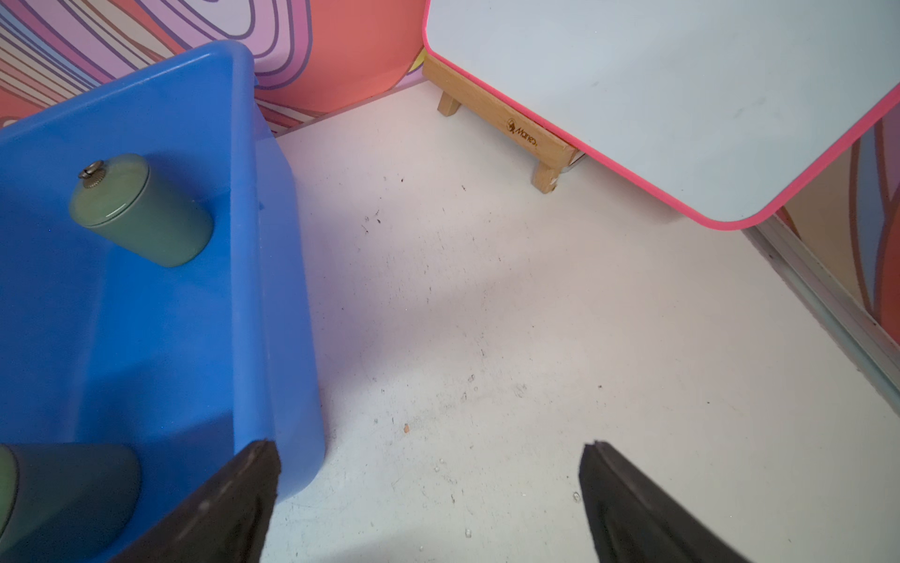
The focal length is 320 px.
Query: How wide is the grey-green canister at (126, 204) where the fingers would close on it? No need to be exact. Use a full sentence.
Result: To fit around the grey-green canister at (126, 204), the fingers should spread 8cm.
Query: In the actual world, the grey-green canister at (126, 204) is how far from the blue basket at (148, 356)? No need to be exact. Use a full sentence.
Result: Taking depth into account, the grey-green canister at (126, 204) and the blue basket at (148, 356) are 14cm apart.
